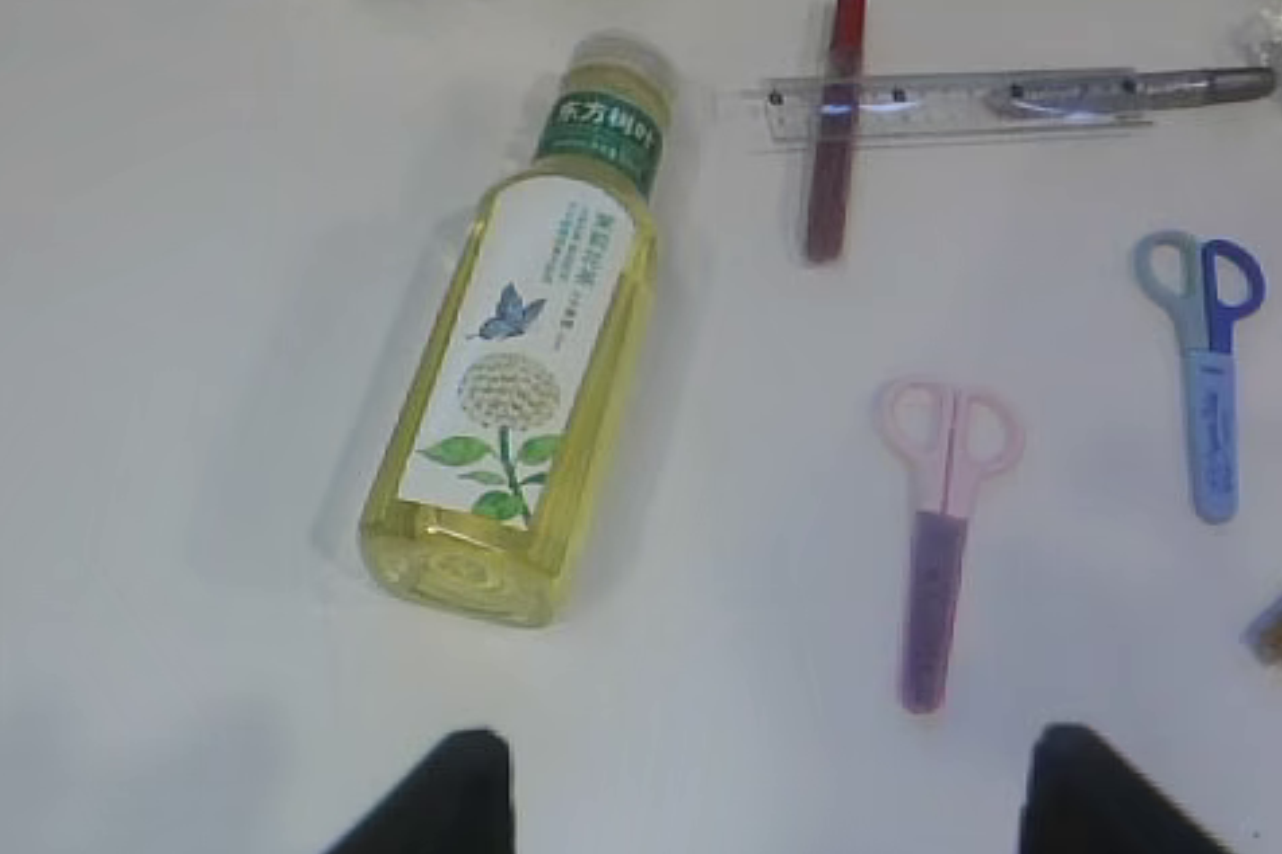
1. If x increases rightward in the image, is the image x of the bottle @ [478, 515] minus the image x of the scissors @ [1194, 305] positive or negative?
negative
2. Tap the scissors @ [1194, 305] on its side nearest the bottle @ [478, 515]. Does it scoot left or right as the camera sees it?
right
